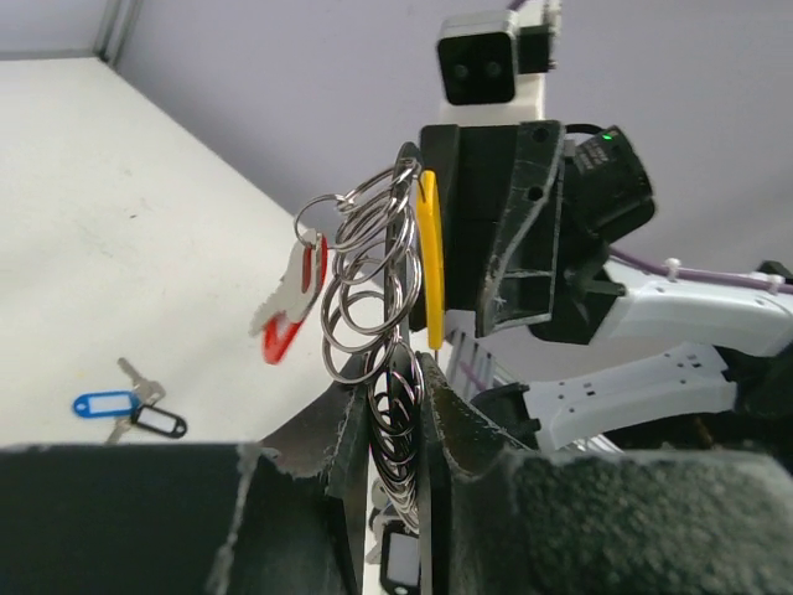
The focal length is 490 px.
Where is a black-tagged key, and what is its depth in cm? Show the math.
Location: (150, 418)
Endpoints: (133, 412), (186, 431)
Size in the image = √((186 - 133)² + (431 - 412)²) = 56 px
Actual size ≈ 4.6 cm
Depth = focal length · actual size / size in the image = 490 · 4.6 / 56 = 40.2 cm
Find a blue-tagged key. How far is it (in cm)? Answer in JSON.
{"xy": [112, 403], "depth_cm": 40.3}
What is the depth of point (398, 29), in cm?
65.2
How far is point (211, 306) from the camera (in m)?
0.54
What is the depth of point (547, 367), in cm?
84.2
